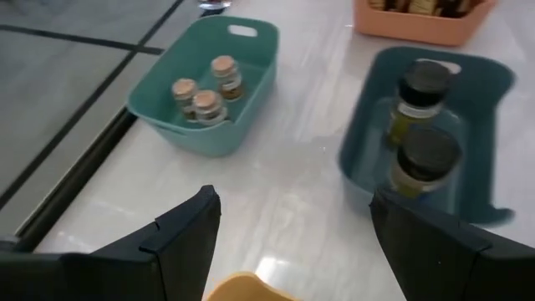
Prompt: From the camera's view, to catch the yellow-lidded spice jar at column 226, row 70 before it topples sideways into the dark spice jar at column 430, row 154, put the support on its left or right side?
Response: right

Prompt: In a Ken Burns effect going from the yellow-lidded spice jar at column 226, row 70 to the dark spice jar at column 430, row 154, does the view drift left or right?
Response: right

